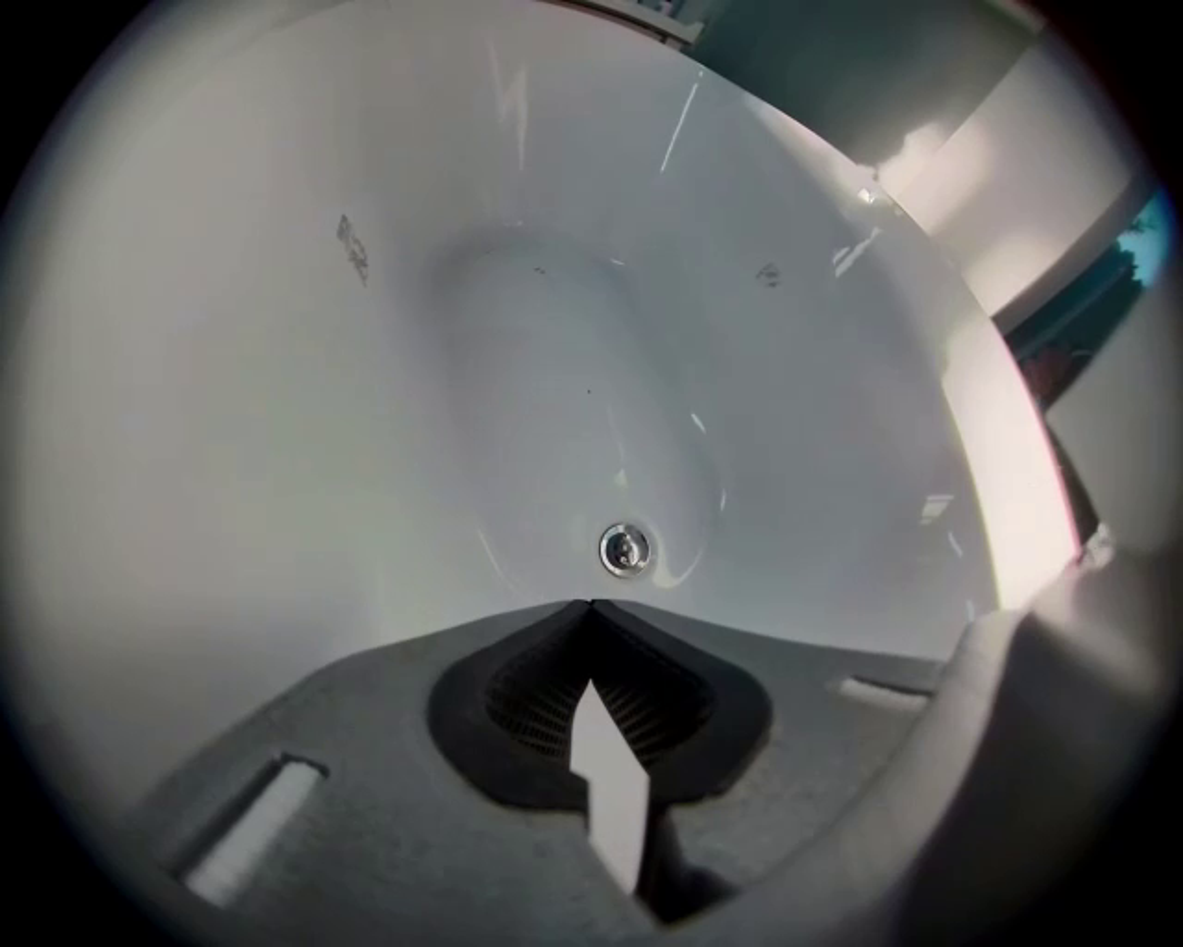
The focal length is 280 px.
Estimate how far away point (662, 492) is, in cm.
38.0
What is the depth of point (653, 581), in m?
0.337
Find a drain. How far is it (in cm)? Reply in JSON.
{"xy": [625, 550], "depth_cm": 34.3}
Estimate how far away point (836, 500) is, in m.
0.273
